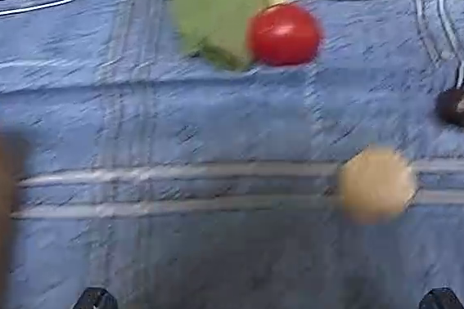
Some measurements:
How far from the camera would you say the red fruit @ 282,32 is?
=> 213 millimeters
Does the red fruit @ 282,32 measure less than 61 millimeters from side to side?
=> yes
